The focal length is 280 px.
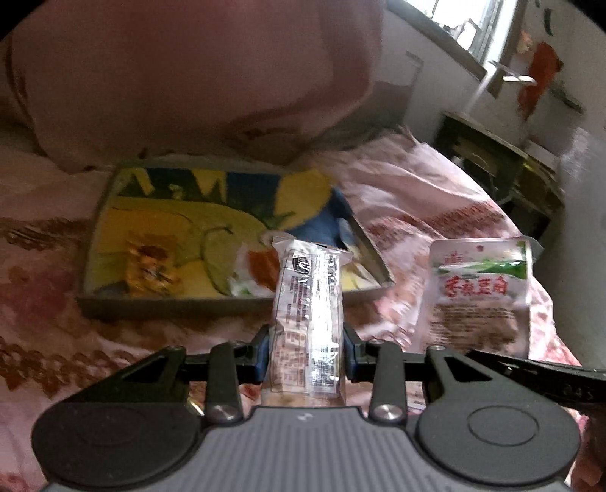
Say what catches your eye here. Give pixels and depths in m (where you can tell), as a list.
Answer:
- shallow cartoon-printed box [159, 231]: 0.315 m
- flat white packet [481, 295]: 0.194 m
- clear wrapped biscuit packet [309, 314]

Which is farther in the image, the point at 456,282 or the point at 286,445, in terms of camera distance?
the point at 456,282

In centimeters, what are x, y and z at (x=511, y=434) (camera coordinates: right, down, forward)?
(4.6, 3.8, 4.1)

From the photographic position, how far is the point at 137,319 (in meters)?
0.226

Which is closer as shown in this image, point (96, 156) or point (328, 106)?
point (96, 156)

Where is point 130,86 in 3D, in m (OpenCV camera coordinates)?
(-0.362, -0.363, 0.407)

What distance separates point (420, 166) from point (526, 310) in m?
0.486

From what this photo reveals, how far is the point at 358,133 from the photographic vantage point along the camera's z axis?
743 mm

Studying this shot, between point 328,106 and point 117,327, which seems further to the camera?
point 328,106

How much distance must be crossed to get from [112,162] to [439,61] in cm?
105.1

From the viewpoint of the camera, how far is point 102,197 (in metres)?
0.279

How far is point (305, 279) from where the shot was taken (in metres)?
0.160

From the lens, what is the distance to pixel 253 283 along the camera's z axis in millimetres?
299

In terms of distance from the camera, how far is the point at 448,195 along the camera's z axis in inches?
19.79

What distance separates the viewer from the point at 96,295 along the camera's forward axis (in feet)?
0.625

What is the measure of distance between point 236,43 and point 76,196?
1.342 feet

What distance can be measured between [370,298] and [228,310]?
17.3cm

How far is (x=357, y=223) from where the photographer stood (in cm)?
41.5
